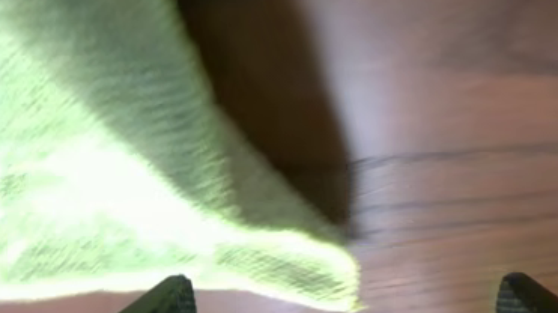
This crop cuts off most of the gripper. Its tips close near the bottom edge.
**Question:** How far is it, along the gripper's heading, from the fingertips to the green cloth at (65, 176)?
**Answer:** Roughly 1.9 in ahead of the tips.

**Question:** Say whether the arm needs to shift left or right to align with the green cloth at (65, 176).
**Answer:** Left, I think.

